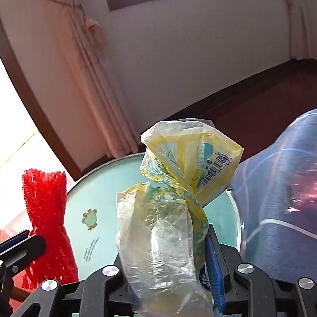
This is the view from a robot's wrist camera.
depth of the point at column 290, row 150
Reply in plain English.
Estimated at 19 centimetres.
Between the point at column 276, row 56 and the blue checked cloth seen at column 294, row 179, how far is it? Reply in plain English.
My estimate is 213 centimetres.
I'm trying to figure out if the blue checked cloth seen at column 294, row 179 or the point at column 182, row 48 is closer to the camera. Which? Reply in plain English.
The blue checked cloth seen at column 294, row 179.
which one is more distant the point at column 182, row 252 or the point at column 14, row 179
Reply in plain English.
The point at column 14, row 179 is more distant.
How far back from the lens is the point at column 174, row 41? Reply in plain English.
Somewhere near 110 centimetres.
